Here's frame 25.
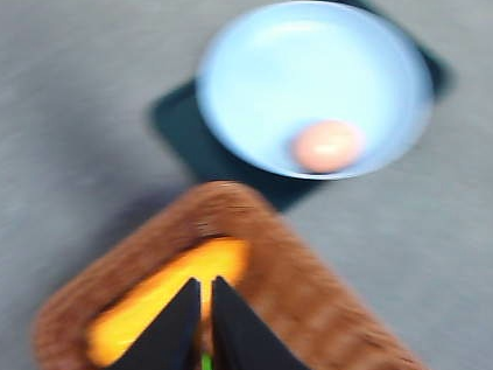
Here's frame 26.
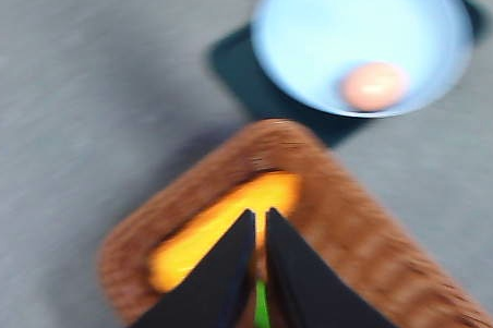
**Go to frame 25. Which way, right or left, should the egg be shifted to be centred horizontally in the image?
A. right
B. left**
B

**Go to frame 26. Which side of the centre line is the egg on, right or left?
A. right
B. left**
A

